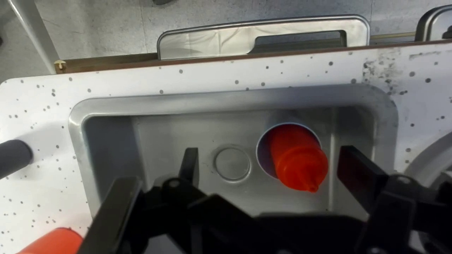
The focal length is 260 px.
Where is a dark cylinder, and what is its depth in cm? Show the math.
Position in the image: (16, 154)
Opposite edges: (16, 139), (16, 170)
Span in pixels = 170 - 139 = 31 px
Actual span ≈ 2.7 cm
Distance from the camera = focal length * actual span / span in pixels = 260 * 2.7 / 31 = 22.6 cm
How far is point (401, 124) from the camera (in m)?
0.17
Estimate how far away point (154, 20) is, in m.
0.73
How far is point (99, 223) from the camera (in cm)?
8.9
